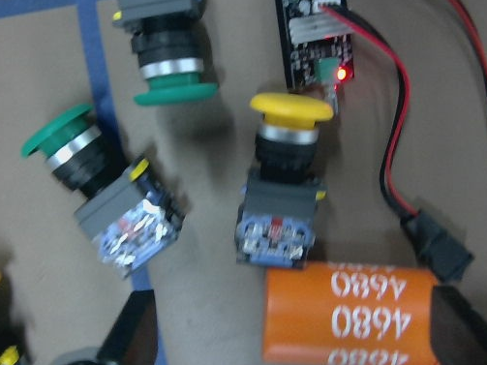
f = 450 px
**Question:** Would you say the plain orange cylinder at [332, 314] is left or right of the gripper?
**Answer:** right

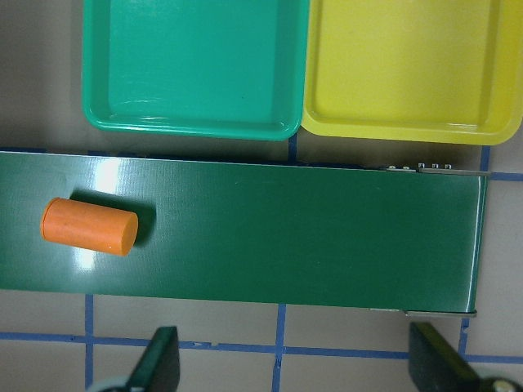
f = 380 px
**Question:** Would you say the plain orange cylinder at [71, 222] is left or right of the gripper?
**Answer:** left

